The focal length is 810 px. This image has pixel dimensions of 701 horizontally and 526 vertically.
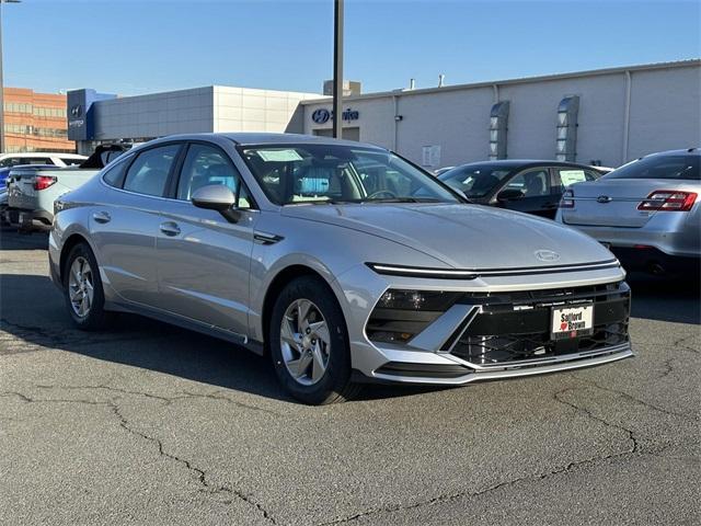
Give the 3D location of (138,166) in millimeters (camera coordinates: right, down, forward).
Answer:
(-1689, -772, 6414)

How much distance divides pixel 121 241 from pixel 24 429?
215 centimetres

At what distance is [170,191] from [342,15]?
8.47 metres

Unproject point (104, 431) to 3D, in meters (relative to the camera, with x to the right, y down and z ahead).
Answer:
(-1.28, 0.88, 4.19)

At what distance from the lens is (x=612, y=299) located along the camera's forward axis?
4531mm

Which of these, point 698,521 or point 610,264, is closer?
point 698,521

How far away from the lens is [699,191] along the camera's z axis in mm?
7672

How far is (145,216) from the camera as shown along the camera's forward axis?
589cm

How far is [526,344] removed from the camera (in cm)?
421

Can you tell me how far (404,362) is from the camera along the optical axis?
411 centimetres

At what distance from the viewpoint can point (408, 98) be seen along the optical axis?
36156 mm

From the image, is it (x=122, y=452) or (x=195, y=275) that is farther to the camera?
(x=195, y=275)

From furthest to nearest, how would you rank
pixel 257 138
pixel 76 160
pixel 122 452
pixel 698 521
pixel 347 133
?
pixel 347 133 → pixel 76 160 → pixel 257 138 → pixel 122 452 → pixel 698 521

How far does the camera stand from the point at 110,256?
627cm

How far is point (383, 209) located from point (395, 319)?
1.00 m

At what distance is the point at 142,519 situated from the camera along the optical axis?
3.16 m

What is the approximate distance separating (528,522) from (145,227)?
370 centimetres

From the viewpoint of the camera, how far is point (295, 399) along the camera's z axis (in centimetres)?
464

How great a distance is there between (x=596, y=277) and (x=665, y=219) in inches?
146

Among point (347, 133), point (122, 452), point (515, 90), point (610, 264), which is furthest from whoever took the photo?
point (347, 133)

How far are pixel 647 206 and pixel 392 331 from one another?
464cm

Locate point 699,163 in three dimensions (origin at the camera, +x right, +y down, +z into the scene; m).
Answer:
(3.54, -1.01, 8.18)

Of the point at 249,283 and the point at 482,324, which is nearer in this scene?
the point at 482,324
